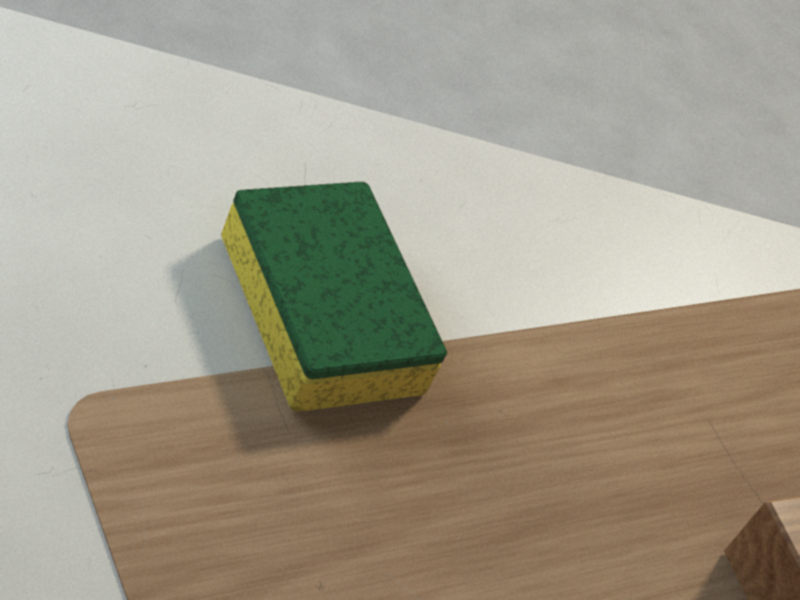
* **the sponge at <331, 295> z distance from camera (millimeters):** 639
* **lens-to-spot at <753, 80> distance (millimeters):** 2061
* **the spot at <398, 344> camera range (millimeters):** 634
* **the spot at <433, 546> depth (from camera) (millimeters):** 615
